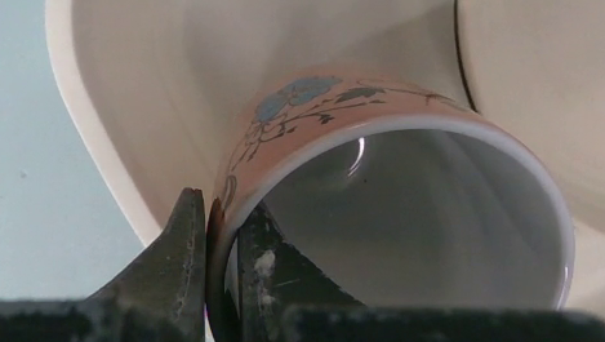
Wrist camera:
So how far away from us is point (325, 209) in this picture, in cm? 18.7
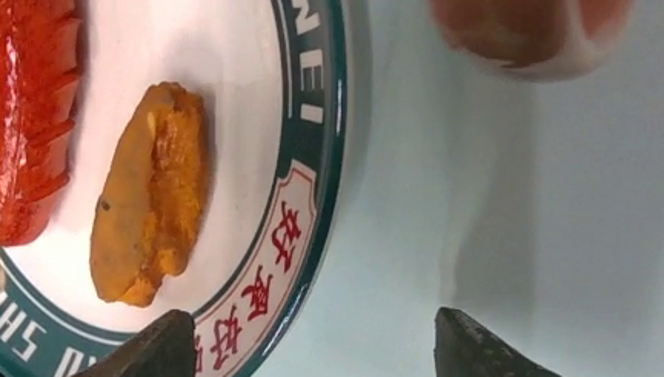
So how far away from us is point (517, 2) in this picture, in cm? 6.3
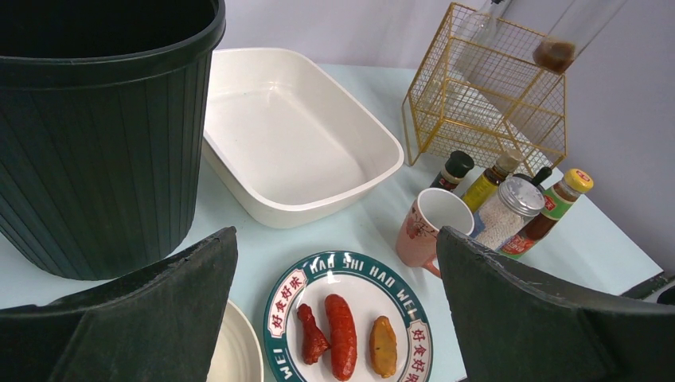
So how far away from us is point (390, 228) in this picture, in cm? 54.0
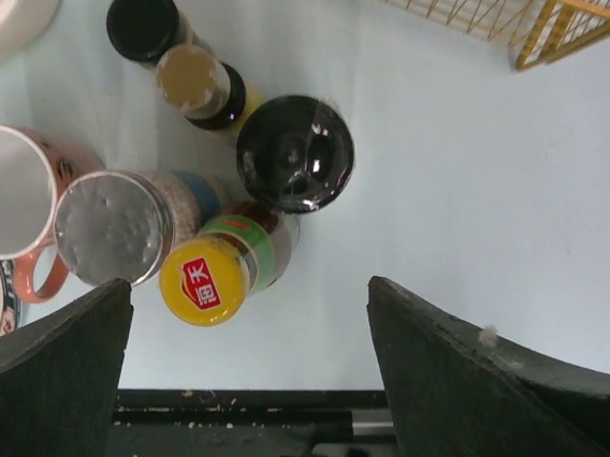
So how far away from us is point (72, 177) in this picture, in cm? 27.3
